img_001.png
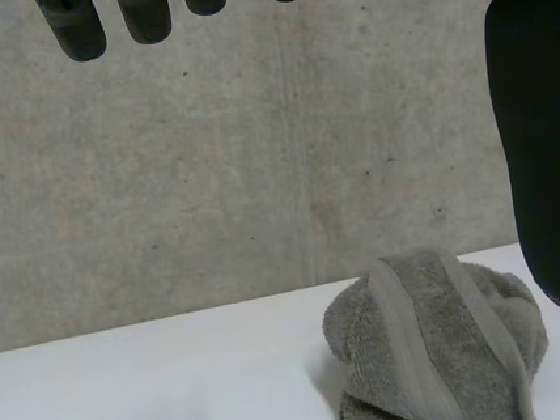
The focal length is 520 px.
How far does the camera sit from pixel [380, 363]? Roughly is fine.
16 inches
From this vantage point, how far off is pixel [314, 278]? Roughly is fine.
30 inches
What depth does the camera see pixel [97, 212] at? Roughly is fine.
26 inches
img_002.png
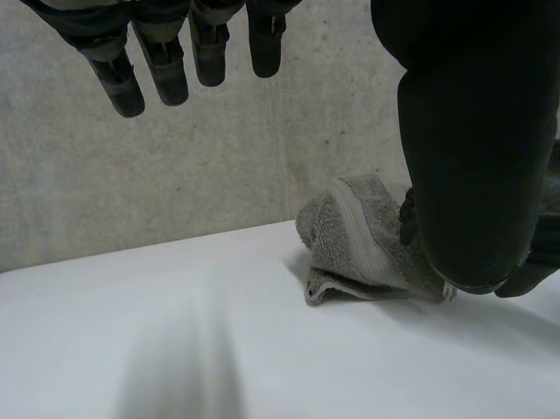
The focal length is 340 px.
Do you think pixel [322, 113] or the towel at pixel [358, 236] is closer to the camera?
the towel at pixel [358, 236]
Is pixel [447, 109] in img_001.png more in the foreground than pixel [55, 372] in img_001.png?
no
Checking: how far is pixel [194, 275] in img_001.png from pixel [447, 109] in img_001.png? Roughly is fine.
17 inches
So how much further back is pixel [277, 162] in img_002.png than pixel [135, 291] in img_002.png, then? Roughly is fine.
9 inches
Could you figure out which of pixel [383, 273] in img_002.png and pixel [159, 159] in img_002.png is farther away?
pixel [159, 159] in img_002.png
